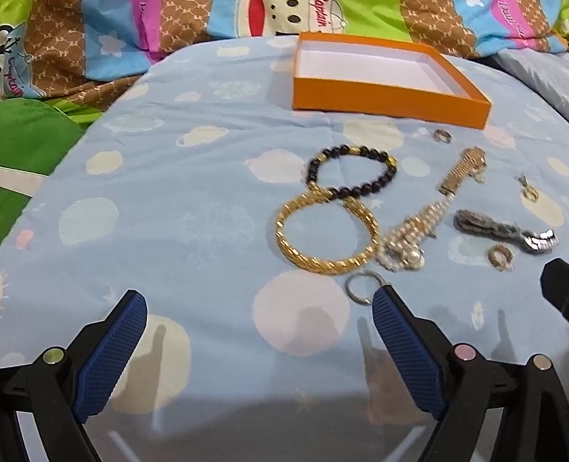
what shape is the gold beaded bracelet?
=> Round, a closed loop
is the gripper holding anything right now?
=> No, nothing is held
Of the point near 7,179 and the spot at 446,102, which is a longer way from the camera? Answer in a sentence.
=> Of the pair the point near 7,179 and the spot at 446,102, the one farther out is the point near 7,179.
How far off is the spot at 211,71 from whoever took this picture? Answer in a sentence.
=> The distance between the lens and the spot at 211,71 is 350 millimeters.
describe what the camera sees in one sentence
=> Several bracelets, rings and other small jewellery-like items lie on a light blue spotted cloth, with an open orange box behind them and dark blue gripper fingers in the foreground.
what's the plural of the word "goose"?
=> Geese
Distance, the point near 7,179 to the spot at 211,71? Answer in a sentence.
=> The segment joining the point near 7,179 and the spot at 211,71 has a length of 352 millimeters.
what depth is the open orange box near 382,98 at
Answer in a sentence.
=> From where the picture was taken, the open orange box near 382,98 is about 259 millimeters away.
